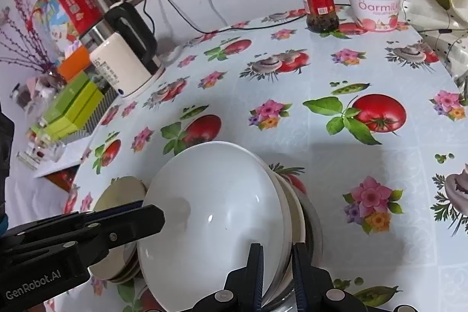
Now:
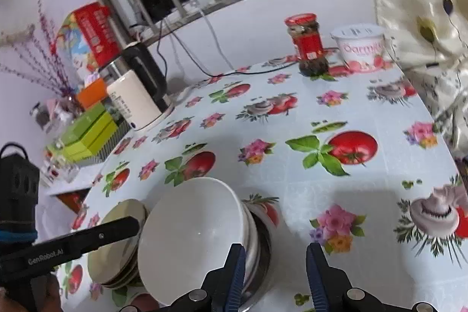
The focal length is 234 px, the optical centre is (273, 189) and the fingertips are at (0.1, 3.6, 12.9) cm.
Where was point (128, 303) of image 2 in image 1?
[139, 298]
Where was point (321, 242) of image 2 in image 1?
[358, 220]
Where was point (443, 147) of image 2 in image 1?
out of view
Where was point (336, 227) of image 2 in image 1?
[373, 203]
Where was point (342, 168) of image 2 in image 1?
[372, 135]
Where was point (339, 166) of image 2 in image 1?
[369, 133]
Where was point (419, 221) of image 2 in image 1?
[454, 198]
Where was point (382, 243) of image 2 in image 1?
[420, 221]
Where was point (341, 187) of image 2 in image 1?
[373, 158]
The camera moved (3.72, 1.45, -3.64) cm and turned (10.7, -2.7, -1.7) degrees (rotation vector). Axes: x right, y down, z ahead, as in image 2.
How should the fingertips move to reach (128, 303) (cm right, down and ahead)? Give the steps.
Same point in image 1: (139, 298)
Lens distortion: too large to triangulate
Estimated depth ≈ 24.8 cm
Right of the camera ≈ -19.8 cm
Down from the camera ≈ 15.6 cm
Offset = (right, down, depth) − fingertips = (-19.8, 15.6, 24.8) − (0.1, 3.6, 12.9) = (-19.9, 12.0, 11.9) cm
If I closed now, would that point be between the fingertips? no
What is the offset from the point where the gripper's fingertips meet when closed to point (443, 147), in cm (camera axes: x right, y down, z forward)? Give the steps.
Same point in image 1: out of view, so can't triangulate
Estimated depth ≈ 23.3 cm
Right of the camera ≈ 21.5 cm
Down from the camera ≈ -5.4 cm
Offset = (right, down, depth) − fingertips = (21.5, -5.4, 23.3) − (0.1, 3.6, 12.9) = (21.4, -9.0, 10.4) cm
If I closed now, would that point be between the fingertips? no
